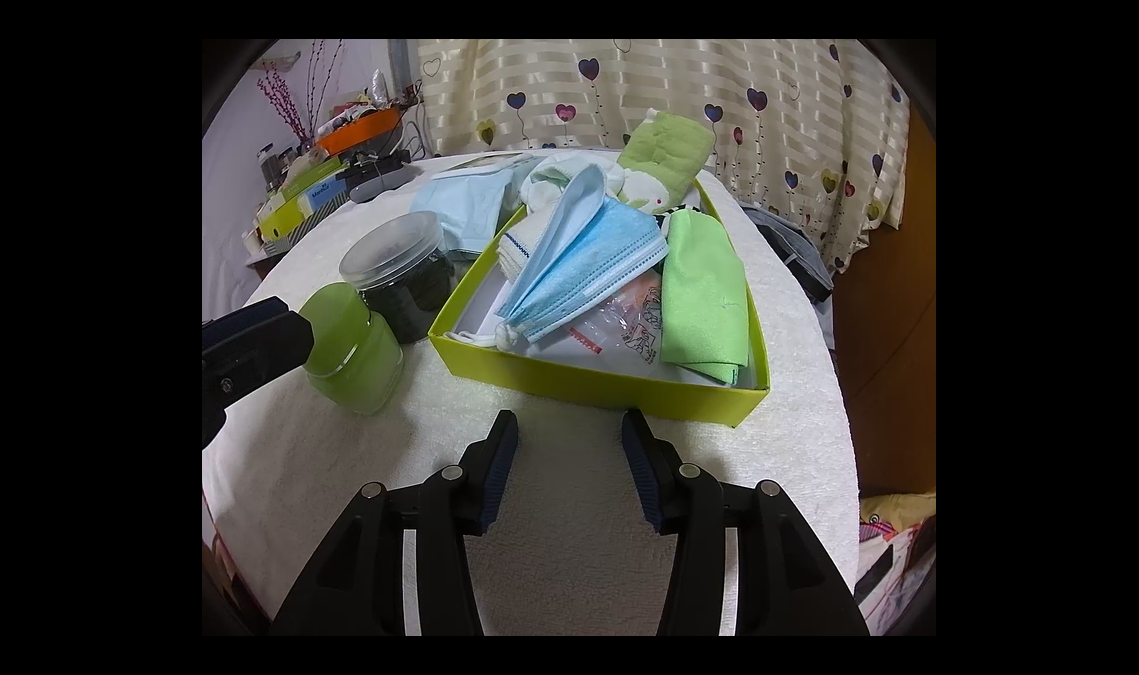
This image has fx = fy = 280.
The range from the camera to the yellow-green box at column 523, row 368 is 0.119 m.
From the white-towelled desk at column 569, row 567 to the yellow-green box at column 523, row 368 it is 0.086 m.
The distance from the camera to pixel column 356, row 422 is 0.125 m.
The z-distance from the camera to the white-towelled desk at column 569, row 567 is 0.086 m.
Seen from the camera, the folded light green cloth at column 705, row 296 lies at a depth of 0.120 m.
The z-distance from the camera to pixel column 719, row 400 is 0.103 m.
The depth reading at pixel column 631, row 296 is 0.135 m.
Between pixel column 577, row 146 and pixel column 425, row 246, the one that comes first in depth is pixel column 425, row 246.
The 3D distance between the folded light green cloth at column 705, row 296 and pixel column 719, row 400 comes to 0.048 m.
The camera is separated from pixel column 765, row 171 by 0.519 m.
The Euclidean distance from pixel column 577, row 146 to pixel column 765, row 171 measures 0.524 m.
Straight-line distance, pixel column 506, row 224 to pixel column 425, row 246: 0.062 m.
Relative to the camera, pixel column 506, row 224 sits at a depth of 0.175 m.
